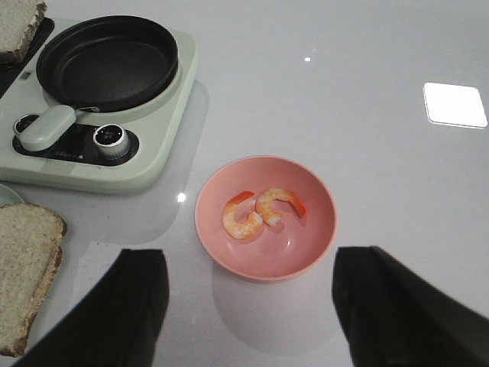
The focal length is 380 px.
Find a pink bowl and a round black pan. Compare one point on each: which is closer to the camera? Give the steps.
Pink bowl: at (283, 251), depth ≈ 38.4 cm
Round black pan: at (112, 63), depth ≈ 48.4 cm
Comparison: 38.4 < 48.4
Closer: pink bowl
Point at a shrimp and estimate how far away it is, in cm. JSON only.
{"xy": [240, 229], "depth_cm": 39.2}
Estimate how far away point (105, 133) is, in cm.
38.6
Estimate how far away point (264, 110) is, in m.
0.516
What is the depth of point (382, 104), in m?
0.522
